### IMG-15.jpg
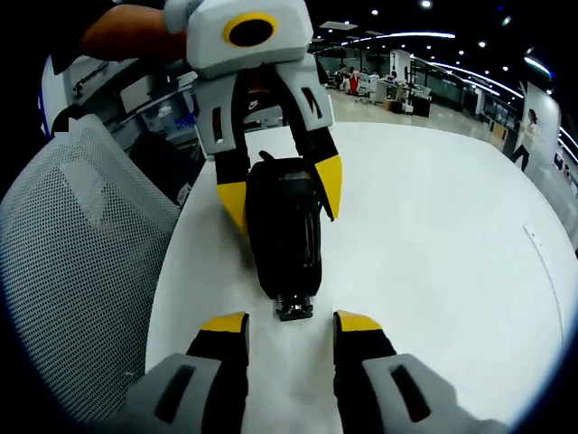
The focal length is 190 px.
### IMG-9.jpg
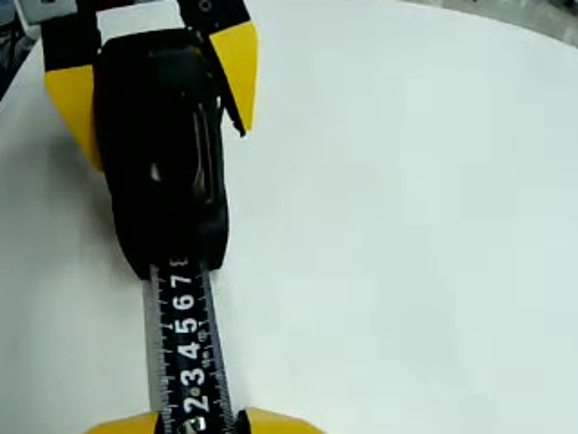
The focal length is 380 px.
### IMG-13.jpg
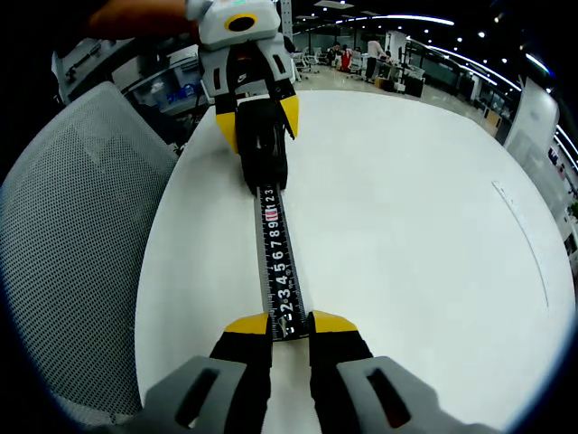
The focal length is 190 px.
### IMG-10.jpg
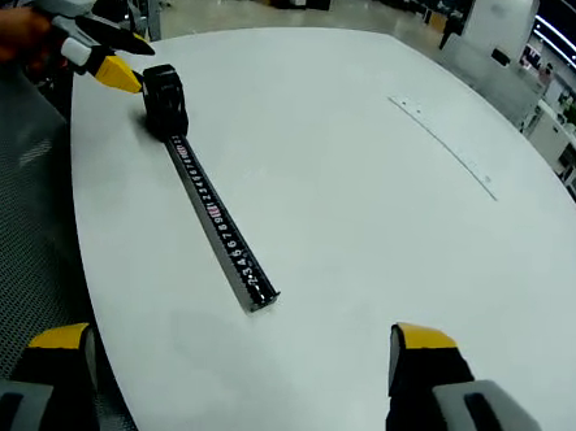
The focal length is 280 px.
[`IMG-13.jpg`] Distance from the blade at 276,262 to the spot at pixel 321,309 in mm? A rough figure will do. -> 49
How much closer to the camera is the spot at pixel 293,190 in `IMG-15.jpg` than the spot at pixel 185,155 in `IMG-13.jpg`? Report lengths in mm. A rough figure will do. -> 163
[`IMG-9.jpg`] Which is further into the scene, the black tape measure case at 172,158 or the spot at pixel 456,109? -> spot at pixel 456,109
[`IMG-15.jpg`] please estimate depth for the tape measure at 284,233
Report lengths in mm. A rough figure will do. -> 108
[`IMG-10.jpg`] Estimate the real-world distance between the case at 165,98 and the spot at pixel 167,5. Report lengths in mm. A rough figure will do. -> 4550
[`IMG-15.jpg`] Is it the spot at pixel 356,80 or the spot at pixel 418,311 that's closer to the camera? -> spot at pixel 418,311
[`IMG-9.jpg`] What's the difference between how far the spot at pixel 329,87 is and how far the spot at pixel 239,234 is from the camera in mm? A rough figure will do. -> 106
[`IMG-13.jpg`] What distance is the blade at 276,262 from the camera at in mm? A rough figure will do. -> 137
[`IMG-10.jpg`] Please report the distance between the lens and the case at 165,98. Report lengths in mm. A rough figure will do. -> 284
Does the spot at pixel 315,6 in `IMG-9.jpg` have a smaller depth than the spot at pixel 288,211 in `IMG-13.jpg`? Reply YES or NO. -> NO
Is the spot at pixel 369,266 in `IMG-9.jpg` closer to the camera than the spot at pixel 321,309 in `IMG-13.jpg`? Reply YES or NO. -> NO
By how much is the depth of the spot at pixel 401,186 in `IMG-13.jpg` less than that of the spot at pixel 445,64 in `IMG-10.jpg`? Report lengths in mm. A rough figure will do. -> 772
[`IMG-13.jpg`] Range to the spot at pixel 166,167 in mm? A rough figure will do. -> 258
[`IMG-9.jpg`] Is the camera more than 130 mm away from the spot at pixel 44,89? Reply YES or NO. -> YES
